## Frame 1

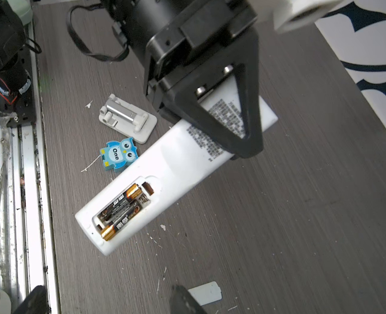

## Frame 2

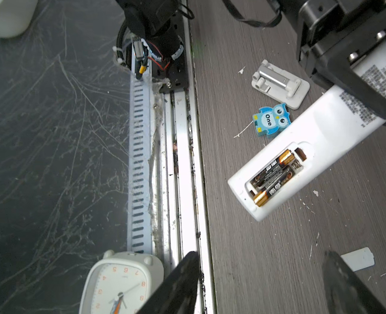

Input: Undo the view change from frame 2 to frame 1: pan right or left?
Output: left
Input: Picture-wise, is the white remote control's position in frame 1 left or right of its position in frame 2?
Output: left
